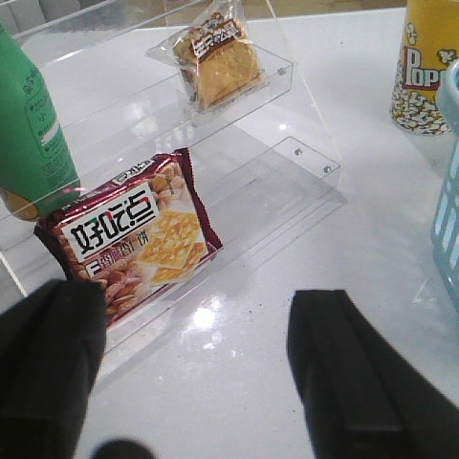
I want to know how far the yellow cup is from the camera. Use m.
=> 0.490
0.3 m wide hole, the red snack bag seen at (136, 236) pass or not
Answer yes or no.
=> yes
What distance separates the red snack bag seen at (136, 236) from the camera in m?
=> 0.397
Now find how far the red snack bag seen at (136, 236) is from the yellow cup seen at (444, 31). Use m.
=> 0.382
